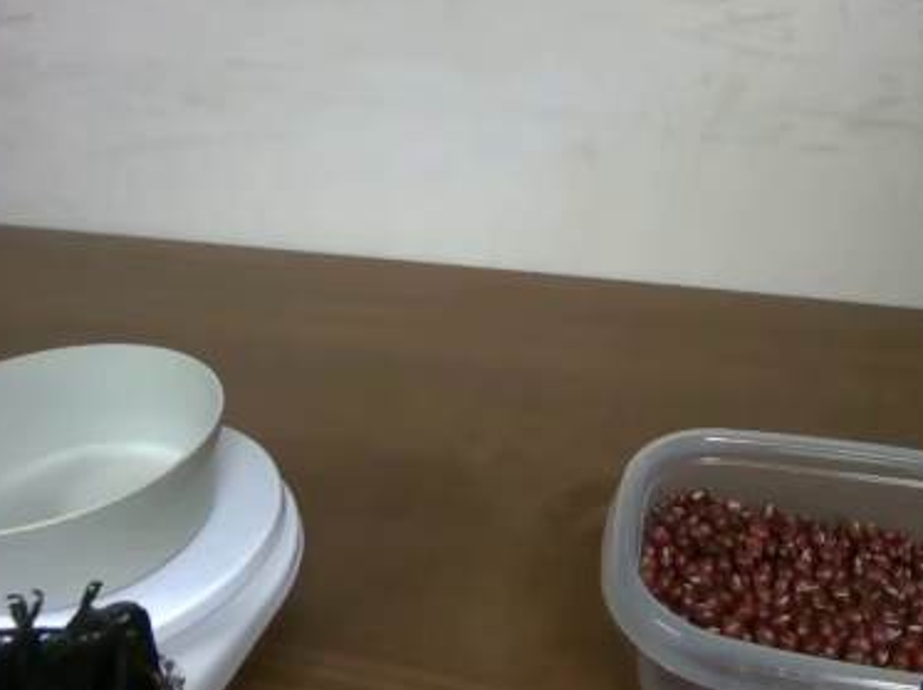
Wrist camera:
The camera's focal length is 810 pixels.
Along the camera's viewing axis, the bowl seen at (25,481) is 32.4 cm out.
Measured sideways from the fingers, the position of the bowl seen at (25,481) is 21.6 cm to the left.
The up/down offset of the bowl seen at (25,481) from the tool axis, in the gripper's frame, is 10.9 cm down.
